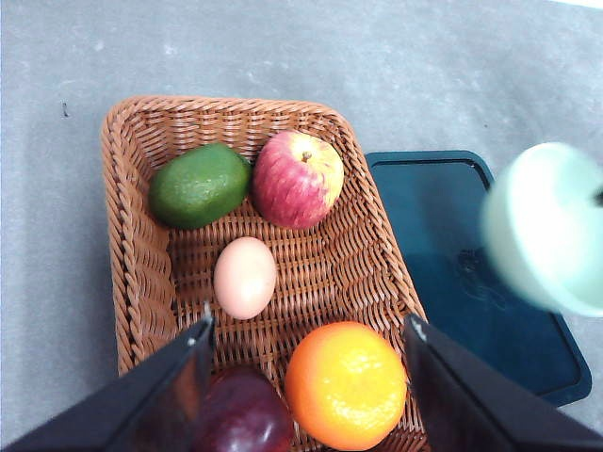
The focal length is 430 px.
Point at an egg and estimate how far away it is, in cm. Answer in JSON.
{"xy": [246, 267], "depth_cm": 29.7}
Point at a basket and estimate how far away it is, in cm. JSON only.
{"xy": [340, 267], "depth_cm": 35.4}
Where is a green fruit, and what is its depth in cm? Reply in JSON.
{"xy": [203, 183], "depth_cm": 30.3}
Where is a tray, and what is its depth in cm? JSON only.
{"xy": [431, 190], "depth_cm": 45.6}
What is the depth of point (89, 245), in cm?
32.1
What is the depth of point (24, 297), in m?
0.291
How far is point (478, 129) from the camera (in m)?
0.536
